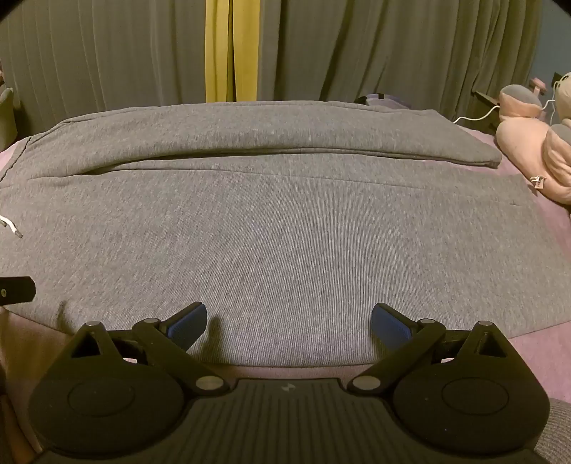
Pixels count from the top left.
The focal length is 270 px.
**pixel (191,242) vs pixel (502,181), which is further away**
pixel (502,181)

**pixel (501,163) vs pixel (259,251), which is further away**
pixel (501,163)

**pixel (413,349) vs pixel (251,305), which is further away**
pixel (251,305)

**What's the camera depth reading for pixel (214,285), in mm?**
162 millimeters

